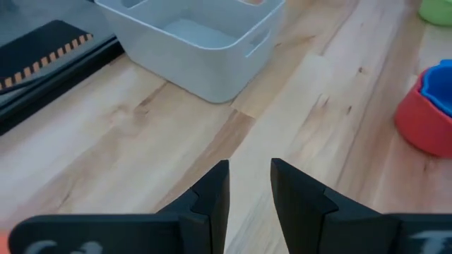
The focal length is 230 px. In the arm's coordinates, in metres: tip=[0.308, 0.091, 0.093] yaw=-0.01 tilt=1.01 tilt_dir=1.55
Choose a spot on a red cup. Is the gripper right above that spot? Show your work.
Red cup: pixel (422, 123)
Going straight down, the gripper lands at: (239, 228)
Gap right in the image ~ 0.169 m
Gap up in the image ~ 0.081 m
Image right, in the arm's axes = (cos(yaw), sin(yaw)) = (cos(-0.01), sin(-0.01)) = (1.000, -0.010)
Image up, in the arm's axes = (-sin(yaw), cos(yaw)) = (0.010, 1.000)
Move = gap right * image right + gap up * image up = 0.169 * (1.000, -0.010) + 0.081 * (0.010, 1.000) = (0.170, 0.079) m
Goal = tip + move = (0.308, 0.091) + (0.170, 0.079) = (0.478, 0.170) m
Length of the move = sqrt(0.170**2 + 0.079**2) = 0.187 m
Lined up (within 0.02 m)? 0.187 >= 0.02, so no
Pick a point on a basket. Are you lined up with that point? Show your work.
Basket: pixel (188, 51)
Going straight down, the gripper lands at: (239, 228)
Gap right in the image ~ -0.048 m
Gap up in the image ~ 0.141 m
Image right, in the arm's axes = (cos(yaw), sin(yaw)) = (cos(-0.01), sin(-0.01)) = (1.000, -0.010)
Image up, in the arm's axes = (-sin(yaw), cos(yaw)) = (0.010, 1.000)
Move = gap right * image right + gap up * image up = -0.048 * (1.000, -0.010) + 0.141 * (0.010, 1.000) = (-0.047, 0.141) m
Goal = tip + move = (0.308, 0.091) + (-0.047, 0.141) = (0.261, 0.232) m
Length of the move = sqrt((-0.047)**2 + 0.141**2) = 0.149 m
Lined up (within 0.02 m)? 0.149 >= 0.02, so no
